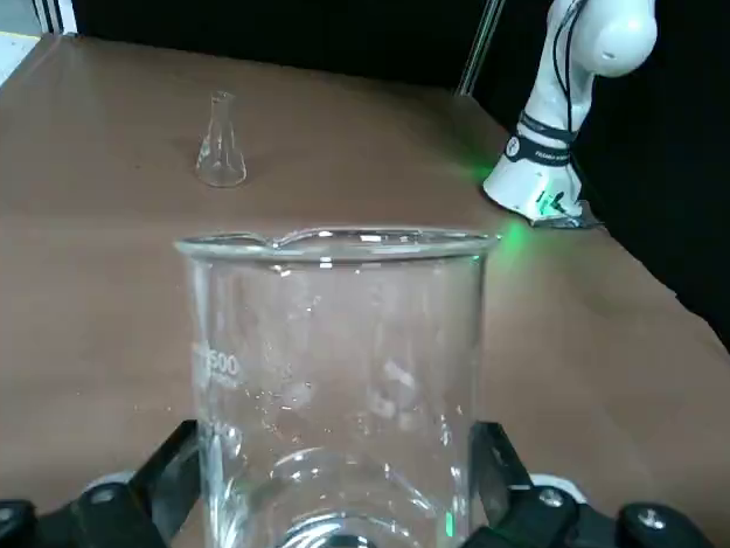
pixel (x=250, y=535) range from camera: 15.5 centimeters
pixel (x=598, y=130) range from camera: 99.2 centimeters
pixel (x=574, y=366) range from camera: 63.3 centimeters
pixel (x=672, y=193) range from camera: 84.3 centimeters
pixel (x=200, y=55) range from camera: 125.9 centimeters
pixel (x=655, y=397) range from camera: 61.8 centimeters
